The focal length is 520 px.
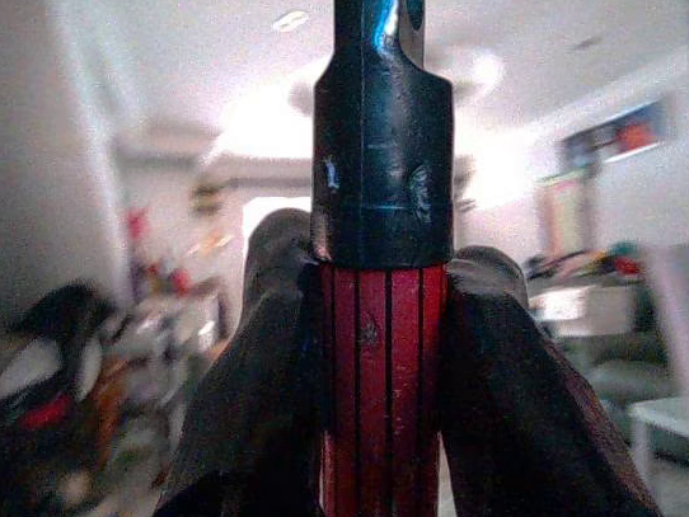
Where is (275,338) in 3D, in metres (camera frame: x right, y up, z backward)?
(-0.009, -0.010, -0.068)

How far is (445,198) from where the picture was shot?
7.8 centimetres

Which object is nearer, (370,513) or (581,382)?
(581,382)

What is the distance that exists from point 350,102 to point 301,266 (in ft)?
0.086

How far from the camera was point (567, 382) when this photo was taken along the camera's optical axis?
0.062 meters

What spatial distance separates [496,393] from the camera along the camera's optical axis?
2.50 inches

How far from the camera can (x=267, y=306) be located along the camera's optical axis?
7.3 cm

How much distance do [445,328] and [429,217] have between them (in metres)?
0.018

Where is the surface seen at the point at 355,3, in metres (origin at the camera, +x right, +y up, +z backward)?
(0.001, 0.035, -0.070)

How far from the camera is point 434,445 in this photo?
8.4cm

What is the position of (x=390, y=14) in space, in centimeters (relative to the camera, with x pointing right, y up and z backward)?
(0.6, 3.3, -7.0)

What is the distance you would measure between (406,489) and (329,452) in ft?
0.044

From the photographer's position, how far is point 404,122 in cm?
7.2

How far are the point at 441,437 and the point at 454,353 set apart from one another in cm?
1.5

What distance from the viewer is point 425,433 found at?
8.3cm

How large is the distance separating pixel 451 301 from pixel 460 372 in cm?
1.1

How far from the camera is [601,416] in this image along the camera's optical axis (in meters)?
0.061

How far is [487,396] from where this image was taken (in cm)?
6.5
